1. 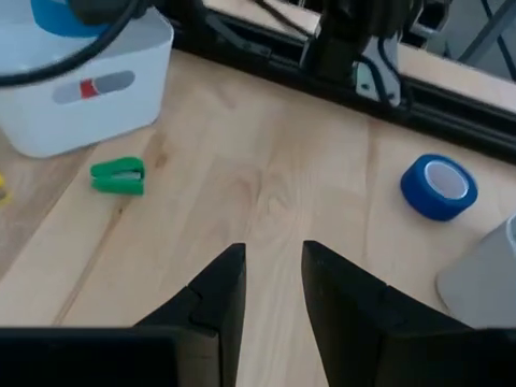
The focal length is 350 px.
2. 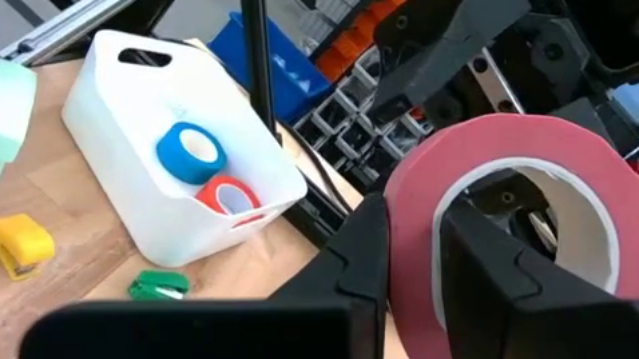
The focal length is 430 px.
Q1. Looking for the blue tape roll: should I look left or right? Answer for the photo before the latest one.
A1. right

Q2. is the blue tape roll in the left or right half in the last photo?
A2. left

